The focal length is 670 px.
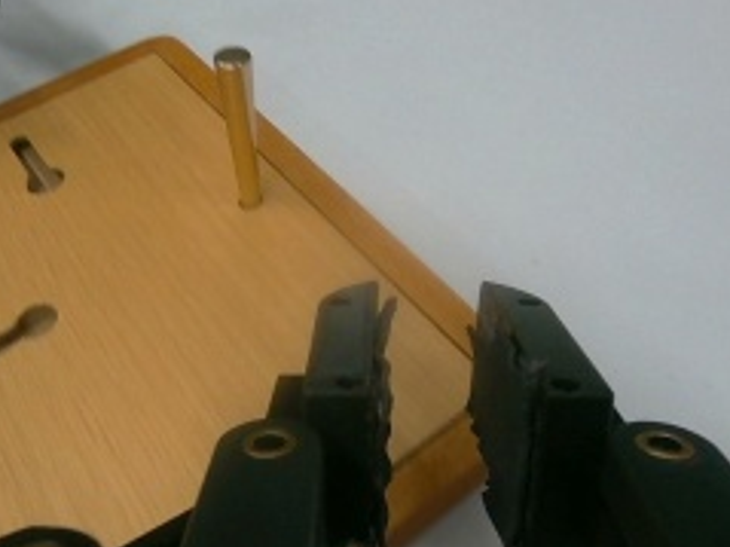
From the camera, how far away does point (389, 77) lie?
233mm

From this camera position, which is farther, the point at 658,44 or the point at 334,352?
the point at 658,44

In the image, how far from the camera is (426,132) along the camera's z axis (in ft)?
0.70

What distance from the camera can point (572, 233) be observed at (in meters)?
0.18

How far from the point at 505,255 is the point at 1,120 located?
151mm

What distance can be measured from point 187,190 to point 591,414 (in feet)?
0.43

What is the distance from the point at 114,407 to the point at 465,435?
0.234ft

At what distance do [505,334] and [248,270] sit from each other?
8.8 cm

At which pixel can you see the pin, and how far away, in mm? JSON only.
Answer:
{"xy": [239, 129], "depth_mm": 153}

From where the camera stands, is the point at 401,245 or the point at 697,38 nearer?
the point at 401,245

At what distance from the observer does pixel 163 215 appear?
16.8 cm

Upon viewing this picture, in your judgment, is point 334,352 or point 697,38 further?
point 697,38

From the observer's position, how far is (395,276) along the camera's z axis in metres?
0.15

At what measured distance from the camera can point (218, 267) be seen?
0.512 ft

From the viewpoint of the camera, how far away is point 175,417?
132 millimetres

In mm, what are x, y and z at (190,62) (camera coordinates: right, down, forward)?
(-54, -65, 208)

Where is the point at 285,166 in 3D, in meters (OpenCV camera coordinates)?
(-0.021, -0.028, 0.176)

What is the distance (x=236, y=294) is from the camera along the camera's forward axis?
0.494ft
